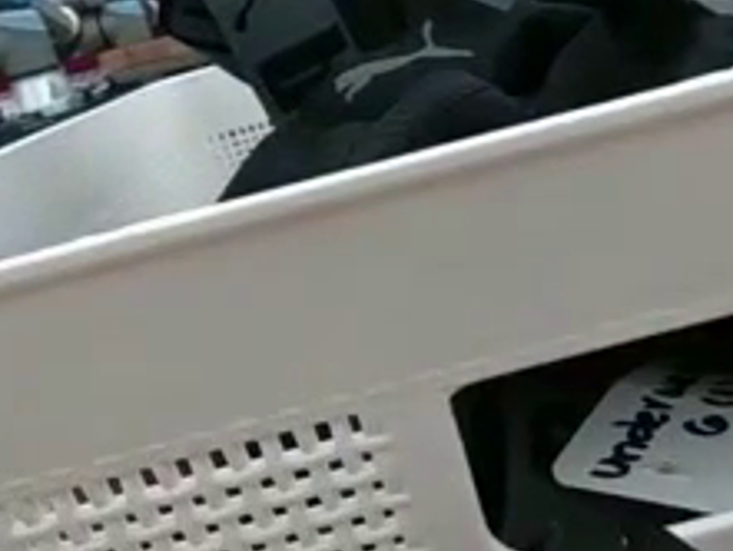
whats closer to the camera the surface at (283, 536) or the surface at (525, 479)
the surface at (283, 536)
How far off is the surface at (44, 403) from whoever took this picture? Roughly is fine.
125 mm
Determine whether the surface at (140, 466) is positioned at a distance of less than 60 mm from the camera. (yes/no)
no
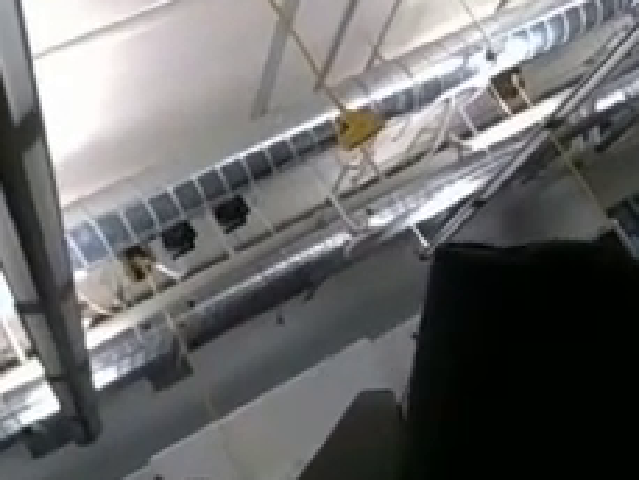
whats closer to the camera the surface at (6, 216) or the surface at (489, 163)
the surface at (6, 216)
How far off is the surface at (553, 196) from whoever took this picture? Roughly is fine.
5399 mm
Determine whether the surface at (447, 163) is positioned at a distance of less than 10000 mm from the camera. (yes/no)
yes
